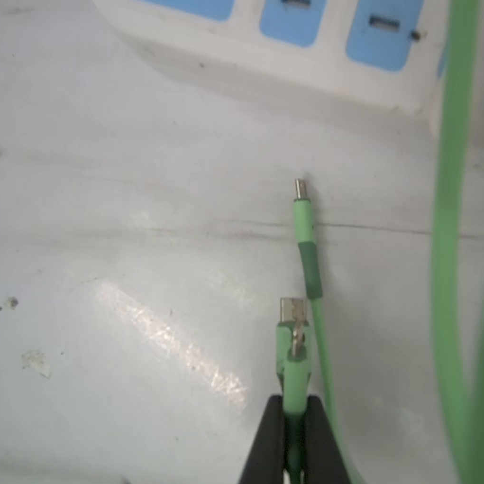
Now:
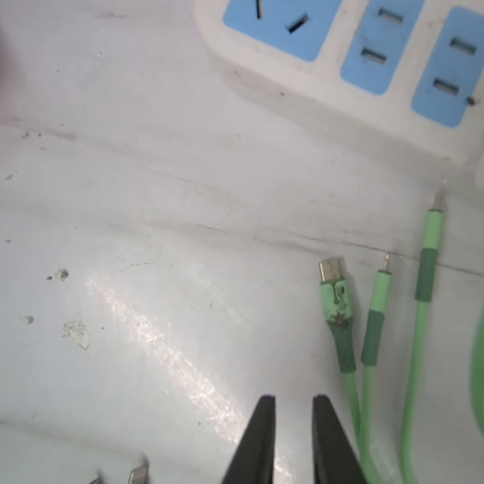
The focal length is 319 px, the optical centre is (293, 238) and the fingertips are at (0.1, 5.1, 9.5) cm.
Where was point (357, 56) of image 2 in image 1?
[277, 5]
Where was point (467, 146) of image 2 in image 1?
[417, 90]
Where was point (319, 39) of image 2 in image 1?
out of view
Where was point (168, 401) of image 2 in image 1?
[141, 420]
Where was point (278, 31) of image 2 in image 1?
out of view
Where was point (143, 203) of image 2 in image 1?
[83, 213]
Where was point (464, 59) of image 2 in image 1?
out of view
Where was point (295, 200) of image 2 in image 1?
[245, 185]
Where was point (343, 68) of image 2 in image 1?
[263, 21]
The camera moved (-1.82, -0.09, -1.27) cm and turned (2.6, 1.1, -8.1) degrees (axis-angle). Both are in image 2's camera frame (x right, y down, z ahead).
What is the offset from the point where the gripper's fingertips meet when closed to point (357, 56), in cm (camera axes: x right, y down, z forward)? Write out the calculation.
In image 1: (277, 5)
Lens distortion: small
With the camera's turn undone = (277, 5) rotated by (-2.6, -1.1, 8.1) degrees = (302, 26)
Disparity in x = 302 - 357 = -55 px
Pixels from centre = 302 - 293 = 9 px
Depth = (focal length * move right - pixels from centre * move ahead) / disparity = (319 * (-1.82) - 9 * (-1.27)) / (-55) = (-580.58 - (-11.43)) / (-55) = -569.15 / (-55) = 10.3 cm
Right of the camera ≈ 2.1 cm
Down from the camera ≈ -5.4 cm
From the fingertips = (right, down, depth) - fingertips = (2.1, -5.4, 10.3) - (0.1, 5.1, 9.5) = (2.0, -10.5, 0.8) cm
Is that point where the fingertips would close? no
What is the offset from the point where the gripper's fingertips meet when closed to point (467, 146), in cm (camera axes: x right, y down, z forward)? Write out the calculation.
In image 1: (417, 90)
Lens distortion: small
With the camera's turn undone = (417, 90) rotated by (-2.6, -1.1, 8.1) degrees = (426, 126)
Disparity in x = 426 - 467 = -41 px
Pixels from centre = 426 - 293 = 133 px
Depth = (focal length * move right - pixels from centre * move ahead) / disparity = (319 * (-1.82) - 133 * (-1.27)) / (-41) = (-580.58 - (-168.91)) / (-41) = -411.67 / (-41) = 10.0 cm
Right of the camera ≈ 5.5 cm
Down from the camera ≈ -2.7 cm
From the fingertips = (right, down, depth) - fingertips = (5.5, -2.7, 10.0) - (0.1, 5.1, 9.5) = (5.4, -7.8, 0.5) cm
Is that point where the fingertips would close? no
